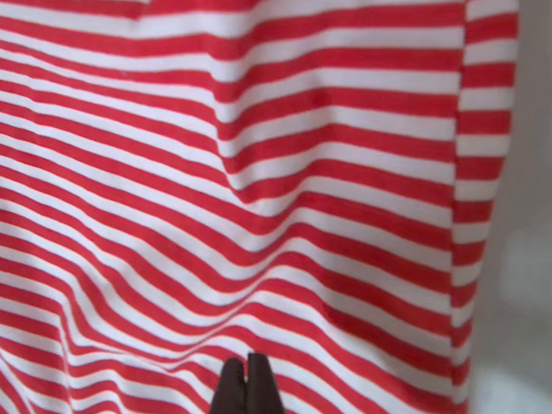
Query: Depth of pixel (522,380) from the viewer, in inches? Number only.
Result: 4.1
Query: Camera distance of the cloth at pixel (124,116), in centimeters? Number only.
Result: 12.9
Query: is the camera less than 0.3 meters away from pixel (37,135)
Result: yes
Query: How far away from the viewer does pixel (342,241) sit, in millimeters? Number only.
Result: 109
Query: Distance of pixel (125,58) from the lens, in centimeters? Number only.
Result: 12.0
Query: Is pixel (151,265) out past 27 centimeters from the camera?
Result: no
